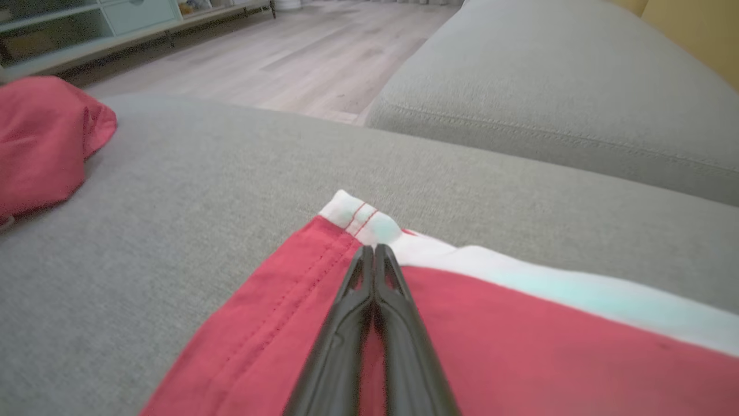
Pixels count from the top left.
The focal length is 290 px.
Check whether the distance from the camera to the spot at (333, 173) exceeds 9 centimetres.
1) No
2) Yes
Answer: 2)
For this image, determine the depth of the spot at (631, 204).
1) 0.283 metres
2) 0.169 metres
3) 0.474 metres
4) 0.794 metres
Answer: 2)
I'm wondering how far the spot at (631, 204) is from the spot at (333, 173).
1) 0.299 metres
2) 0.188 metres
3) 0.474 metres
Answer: 2)
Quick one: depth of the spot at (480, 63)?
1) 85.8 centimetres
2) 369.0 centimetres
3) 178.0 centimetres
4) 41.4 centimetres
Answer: 4)
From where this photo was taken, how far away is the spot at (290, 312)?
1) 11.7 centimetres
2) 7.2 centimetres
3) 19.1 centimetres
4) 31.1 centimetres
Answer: 1)
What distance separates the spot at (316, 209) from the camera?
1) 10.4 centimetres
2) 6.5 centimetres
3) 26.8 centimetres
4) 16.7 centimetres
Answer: 4)
